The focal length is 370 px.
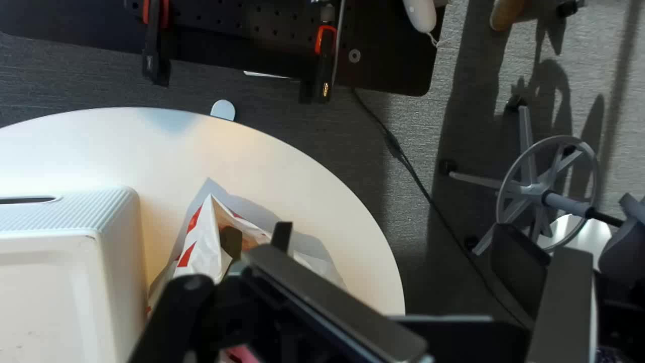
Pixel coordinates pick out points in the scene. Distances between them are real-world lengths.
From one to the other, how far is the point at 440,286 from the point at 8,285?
1.628 meters

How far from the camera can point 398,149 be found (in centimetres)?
149.2

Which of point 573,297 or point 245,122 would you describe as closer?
point 573,297

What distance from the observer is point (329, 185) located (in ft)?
2.195

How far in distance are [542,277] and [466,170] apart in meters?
1.570

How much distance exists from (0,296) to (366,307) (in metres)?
0.531

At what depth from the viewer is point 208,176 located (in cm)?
61.5

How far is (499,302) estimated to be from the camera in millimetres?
1845

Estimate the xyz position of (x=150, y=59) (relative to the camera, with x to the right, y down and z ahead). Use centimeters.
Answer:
(-21.8, -15.5, 46.3)

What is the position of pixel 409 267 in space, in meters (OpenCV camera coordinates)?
(0.383, 0.376, 1.661)

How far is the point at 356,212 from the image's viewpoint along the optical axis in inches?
27.38

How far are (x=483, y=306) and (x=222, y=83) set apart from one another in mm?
1590

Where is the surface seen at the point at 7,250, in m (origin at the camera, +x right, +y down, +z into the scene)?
(-0.359, 0.076, 0.420)

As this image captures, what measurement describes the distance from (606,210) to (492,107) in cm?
93.3

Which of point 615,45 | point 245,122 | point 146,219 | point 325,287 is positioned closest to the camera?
point 325,287

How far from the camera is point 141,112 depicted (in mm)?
567

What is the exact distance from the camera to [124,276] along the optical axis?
50.3cm

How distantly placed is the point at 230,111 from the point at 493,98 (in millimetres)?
1072

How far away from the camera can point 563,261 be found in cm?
12.1

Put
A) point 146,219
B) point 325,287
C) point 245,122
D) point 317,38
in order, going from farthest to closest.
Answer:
point 245,122, point 146,219, point 317,38, point 325,287

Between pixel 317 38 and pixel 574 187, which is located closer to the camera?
pixel 317 38

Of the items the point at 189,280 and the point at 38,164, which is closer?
the point at 189,280

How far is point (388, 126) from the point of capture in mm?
1458
